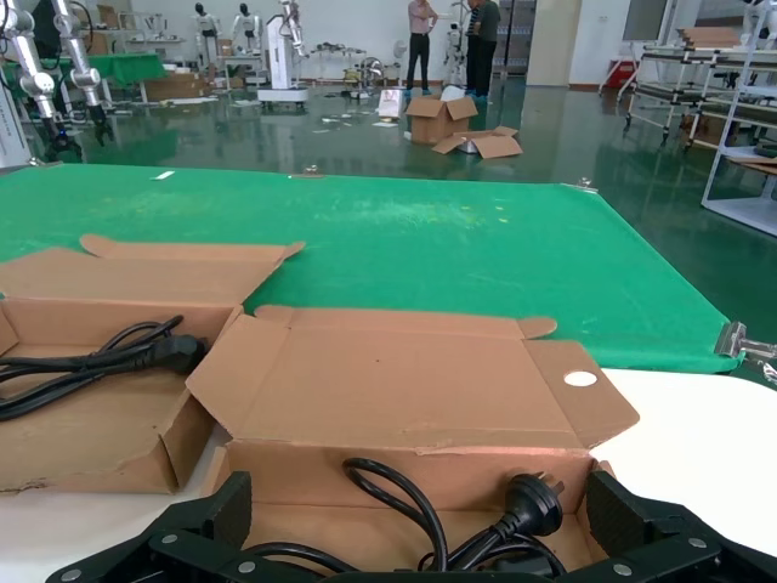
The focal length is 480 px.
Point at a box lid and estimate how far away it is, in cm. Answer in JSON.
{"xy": [421, 381], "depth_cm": 37.8}
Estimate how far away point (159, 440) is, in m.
0.304
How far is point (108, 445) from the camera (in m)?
0.361
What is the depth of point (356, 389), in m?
0.367
